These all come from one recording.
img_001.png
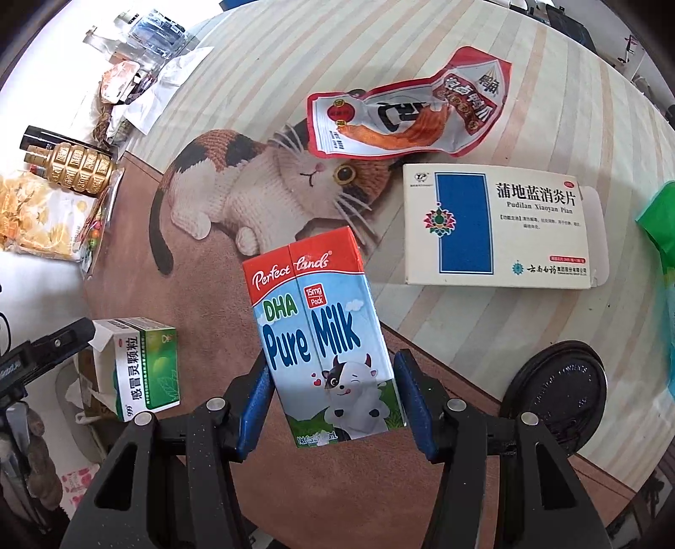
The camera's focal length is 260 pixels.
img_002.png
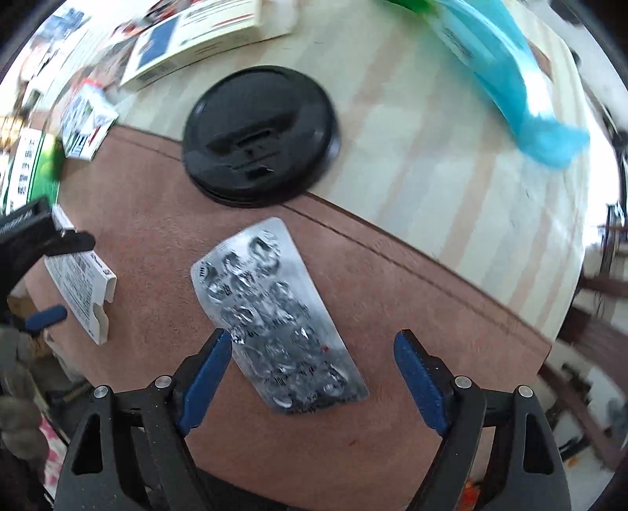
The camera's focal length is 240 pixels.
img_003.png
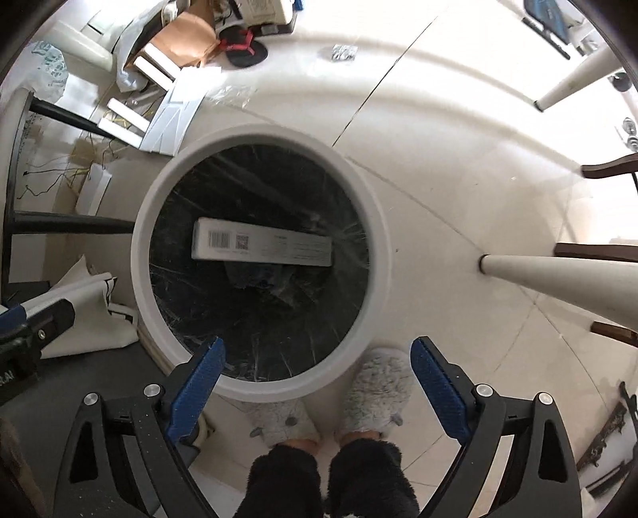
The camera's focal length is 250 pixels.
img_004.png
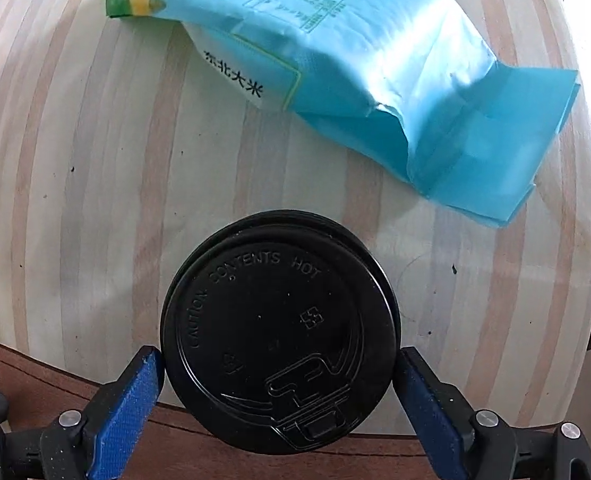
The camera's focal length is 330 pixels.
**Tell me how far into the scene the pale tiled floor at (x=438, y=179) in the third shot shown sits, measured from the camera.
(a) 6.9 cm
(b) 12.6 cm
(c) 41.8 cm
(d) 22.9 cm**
(c) 41.8 cm

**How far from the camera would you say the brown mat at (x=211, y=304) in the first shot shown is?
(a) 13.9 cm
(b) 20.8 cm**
(b) 20.8 cm

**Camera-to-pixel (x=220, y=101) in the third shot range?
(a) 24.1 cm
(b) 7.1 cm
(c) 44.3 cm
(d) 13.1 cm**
(c) 44.3 cm

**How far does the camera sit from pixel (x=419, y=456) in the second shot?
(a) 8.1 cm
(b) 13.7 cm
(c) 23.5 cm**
(b) 13.7 cm

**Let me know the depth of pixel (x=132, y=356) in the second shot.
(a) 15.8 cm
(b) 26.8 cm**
(a) 15.8 cm

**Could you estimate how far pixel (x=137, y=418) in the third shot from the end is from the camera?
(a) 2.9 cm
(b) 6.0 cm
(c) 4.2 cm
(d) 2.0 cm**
(c) 4.2 cm

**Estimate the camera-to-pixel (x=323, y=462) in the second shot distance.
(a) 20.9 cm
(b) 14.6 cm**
(b) 14.6 cm

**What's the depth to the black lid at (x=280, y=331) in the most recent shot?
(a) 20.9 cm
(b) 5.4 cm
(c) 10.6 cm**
(c) 10.6 cm

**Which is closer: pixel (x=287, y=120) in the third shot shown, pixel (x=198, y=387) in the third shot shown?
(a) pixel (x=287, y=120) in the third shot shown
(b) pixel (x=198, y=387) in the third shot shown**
(b) pixel (x=198, y=387) in the third shot shown

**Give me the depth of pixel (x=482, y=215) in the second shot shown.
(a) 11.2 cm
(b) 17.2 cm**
(a) 11.2 cm

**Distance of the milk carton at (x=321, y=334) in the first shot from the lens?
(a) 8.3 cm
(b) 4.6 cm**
(a) 8.3 cm

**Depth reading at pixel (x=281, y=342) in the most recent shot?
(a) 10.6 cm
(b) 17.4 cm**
(a) 10.6 cm

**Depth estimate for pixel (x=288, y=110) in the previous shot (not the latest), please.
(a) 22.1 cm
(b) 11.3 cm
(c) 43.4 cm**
(c) 43.4 cm

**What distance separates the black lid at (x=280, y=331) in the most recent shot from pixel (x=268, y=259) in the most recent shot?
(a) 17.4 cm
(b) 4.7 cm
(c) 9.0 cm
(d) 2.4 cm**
(d) 2.4 cm

